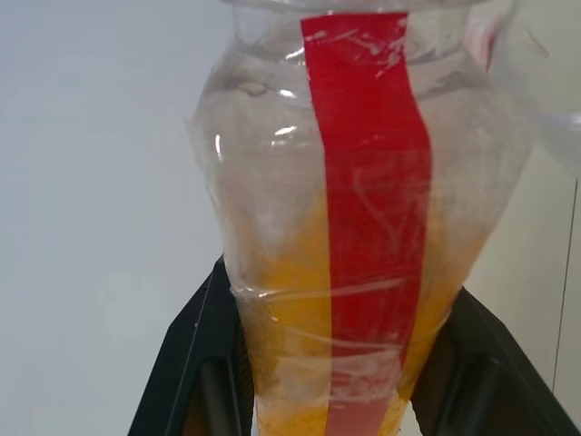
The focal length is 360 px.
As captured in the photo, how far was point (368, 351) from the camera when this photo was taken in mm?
62

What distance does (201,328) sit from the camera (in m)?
0.063

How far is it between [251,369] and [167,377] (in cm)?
1.8

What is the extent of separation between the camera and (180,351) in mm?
60

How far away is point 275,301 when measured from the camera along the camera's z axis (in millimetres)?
61

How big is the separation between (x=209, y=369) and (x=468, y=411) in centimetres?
4.6

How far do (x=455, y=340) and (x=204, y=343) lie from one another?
4.3 centimetres

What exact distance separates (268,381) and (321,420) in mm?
13

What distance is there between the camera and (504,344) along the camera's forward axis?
0.210ft

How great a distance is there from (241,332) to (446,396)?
3.9 centimetres

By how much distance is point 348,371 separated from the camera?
2.50 inches

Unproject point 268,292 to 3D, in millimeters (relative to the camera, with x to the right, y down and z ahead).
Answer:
(-4, 12, 61)

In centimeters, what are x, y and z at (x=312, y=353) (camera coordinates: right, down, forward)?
(0.4, 2.3, 6.2)

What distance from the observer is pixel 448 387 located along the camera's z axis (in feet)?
0.209

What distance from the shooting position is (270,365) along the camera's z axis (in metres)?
0.067

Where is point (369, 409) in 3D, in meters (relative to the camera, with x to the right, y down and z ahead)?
(0.015, 0.037, 0.070)

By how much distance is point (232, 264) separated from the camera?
0.068m
